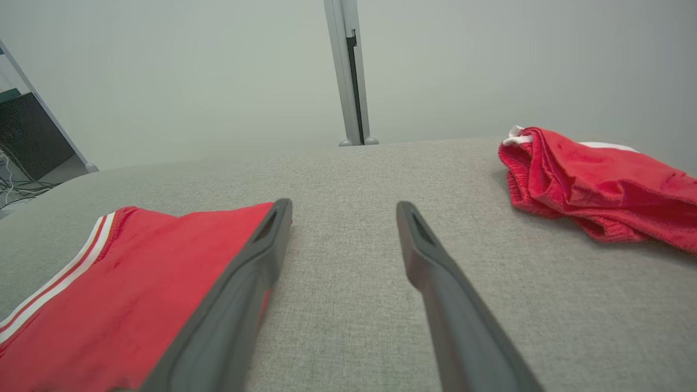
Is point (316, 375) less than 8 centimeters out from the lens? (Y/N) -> N.
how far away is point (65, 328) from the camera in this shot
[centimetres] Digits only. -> 18.4
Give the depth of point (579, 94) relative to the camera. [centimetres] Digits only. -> 56.9
